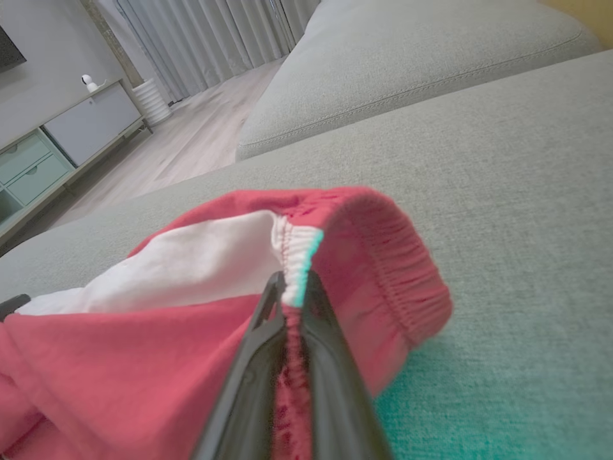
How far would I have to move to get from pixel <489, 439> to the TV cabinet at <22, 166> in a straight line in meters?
The vector from pixel <489, 439> to the TV cabinet at <22, 166> has a length of 2.44 m.
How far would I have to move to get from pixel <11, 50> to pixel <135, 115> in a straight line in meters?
The vector from pixel <11, 50> to pixel <135, 115> has a length of 0.89 m.
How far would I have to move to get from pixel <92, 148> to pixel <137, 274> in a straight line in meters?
The vector from pixel <92, 148> to pixel <137, 274> has a length of 2.65 m.
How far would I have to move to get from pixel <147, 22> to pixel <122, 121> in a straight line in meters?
The vector from pixel <147, 22> to pixel <122, 121> has a length of 1.49 m.
